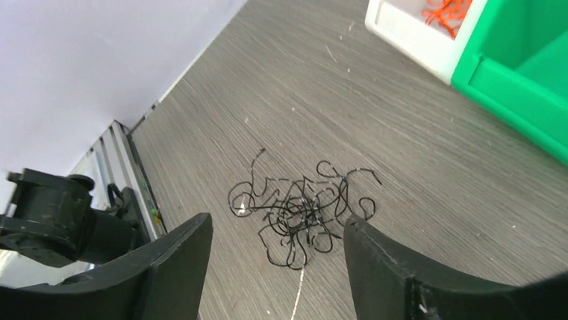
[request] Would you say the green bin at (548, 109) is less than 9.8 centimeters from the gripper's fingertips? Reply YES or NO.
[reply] NO.
